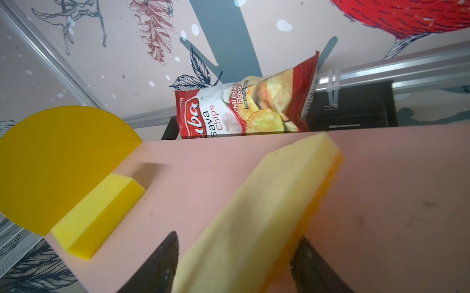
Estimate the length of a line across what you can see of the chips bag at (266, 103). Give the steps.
True size ≈ 24.6 cm
Edge pixels: (179, 128), (314, 90)
Apparent size = √((314 - 179)² + (128 - 90)²) = 140 px
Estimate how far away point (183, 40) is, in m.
0.335
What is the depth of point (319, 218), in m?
0.120
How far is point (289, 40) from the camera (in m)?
0.260
